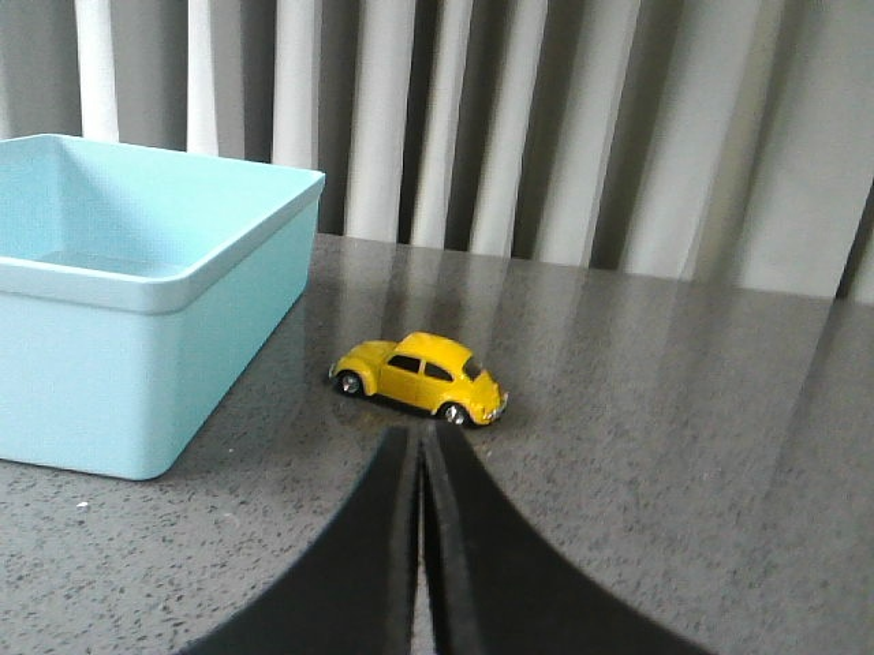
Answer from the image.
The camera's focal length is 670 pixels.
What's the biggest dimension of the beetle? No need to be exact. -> 4 in.
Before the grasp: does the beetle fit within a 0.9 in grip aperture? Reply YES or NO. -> NO.
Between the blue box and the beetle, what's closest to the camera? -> The blue box.
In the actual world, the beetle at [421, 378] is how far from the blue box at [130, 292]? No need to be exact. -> 7 in.
